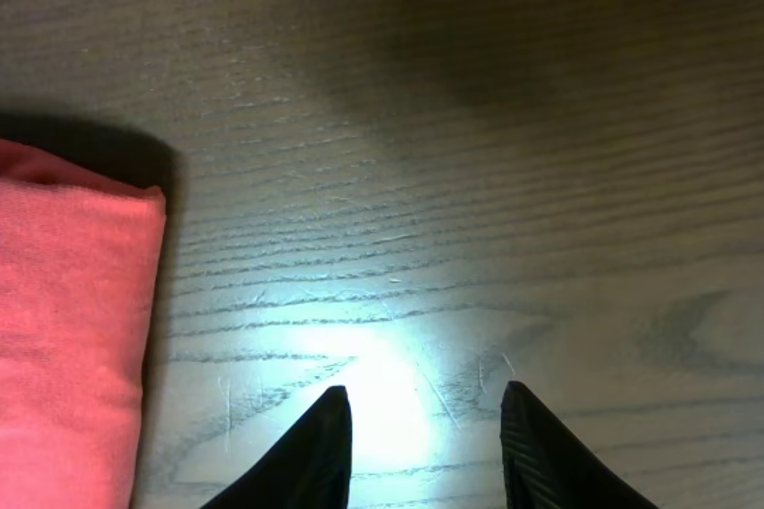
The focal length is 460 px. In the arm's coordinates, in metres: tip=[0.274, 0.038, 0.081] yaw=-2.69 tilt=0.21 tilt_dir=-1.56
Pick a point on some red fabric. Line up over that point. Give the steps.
Red fabric: at (67, 225)
Going straight down, the gripper lands at: (402, 284)
Error right in the image ≈ -0.114 m
Error up in the image ≈ 0.029 m
Image right, in the arm's axes = (cos(yaw), sin(yaw)) = (cos(-2.69), sin(-2.69)) = (-0.900, -0.436)
Image up, in the arm's axes = (-sin(yaw), cos(yaw)) = (0.436, -0.900)
Move = error right · image right + error up · image up = -0.114 · (-0.900, -0.436) + 0.029 · (0.436, -0.900) = (0.115, 0.024) m
Target = tip + move = (0.274, 0.038) + (0.115, 0.024) = (0.389, 0.062) m
Length of the move = √(0.115² + 0.024²) = 0.117 m
Already lined up (within 0.02 m)? 0.117 ≥ 0.02, so no
